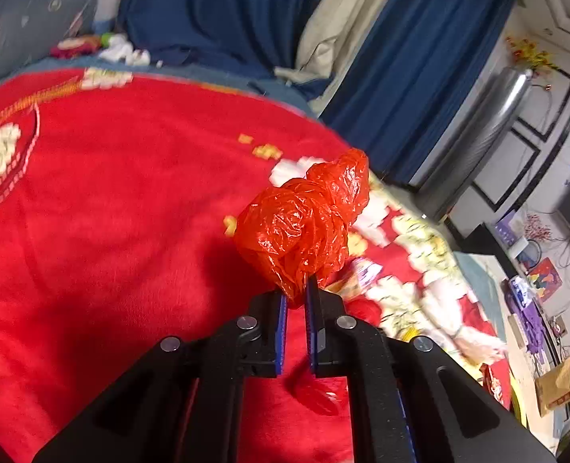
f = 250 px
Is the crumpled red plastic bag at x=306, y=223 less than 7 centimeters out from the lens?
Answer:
no
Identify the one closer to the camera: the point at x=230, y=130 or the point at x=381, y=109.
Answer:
the point at x=230, y=130
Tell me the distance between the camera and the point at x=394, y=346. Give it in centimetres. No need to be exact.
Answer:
7 centimeters
